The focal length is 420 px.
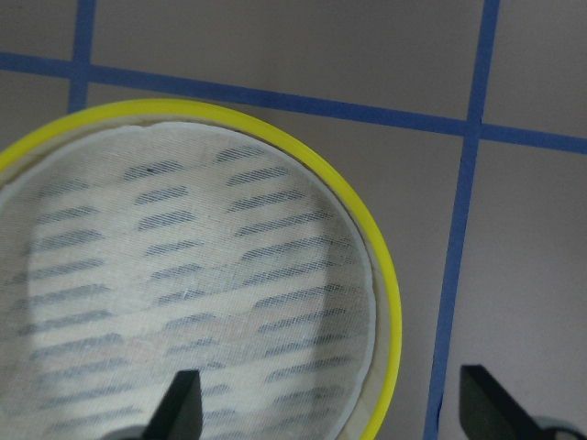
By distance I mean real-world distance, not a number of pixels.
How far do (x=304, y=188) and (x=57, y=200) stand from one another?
13.0 cm

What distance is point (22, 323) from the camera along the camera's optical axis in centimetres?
22.4

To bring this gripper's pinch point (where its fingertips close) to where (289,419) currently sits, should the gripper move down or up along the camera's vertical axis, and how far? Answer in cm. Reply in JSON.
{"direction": "down", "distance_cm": 5.5}

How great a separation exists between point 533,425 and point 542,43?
244 millimetres

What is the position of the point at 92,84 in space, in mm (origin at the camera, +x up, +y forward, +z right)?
(75, 240, -117)

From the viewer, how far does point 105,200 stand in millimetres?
224

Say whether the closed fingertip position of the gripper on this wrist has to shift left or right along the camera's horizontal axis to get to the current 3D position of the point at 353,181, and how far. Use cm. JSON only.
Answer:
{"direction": "right", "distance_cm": 2.2}

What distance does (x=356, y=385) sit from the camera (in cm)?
24.0

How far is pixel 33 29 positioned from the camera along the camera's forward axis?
0.770ft

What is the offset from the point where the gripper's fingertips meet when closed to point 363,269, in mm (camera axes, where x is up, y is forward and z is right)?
(31, 75, 25)

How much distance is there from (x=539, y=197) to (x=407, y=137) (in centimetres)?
9.5

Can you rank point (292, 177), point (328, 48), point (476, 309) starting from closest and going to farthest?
1. point (292, 177)
2. point (328, 48)
3. point (476, 309)

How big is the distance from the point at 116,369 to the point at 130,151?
0.390 feet

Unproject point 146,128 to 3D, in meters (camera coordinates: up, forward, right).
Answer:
(0.045, 0.216, -0.078)

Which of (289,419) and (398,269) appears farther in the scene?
(398,269)

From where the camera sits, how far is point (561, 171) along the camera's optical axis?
0.883 ft

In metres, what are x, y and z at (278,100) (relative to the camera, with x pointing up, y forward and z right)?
(0.069, 0.250, -0.012)

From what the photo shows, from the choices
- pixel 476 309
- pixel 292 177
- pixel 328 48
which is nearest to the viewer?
pixel 292 177

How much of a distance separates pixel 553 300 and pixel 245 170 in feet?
0.706

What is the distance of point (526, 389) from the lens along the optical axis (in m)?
0.278

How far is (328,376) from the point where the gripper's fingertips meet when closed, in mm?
86

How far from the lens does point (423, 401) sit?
0.272 meters

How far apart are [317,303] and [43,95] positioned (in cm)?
19.4

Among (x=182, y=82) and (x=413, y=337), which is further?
(x=413, y=337)

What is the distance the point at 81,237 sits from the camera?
22.5cm

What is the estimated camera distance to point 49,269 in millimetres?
224
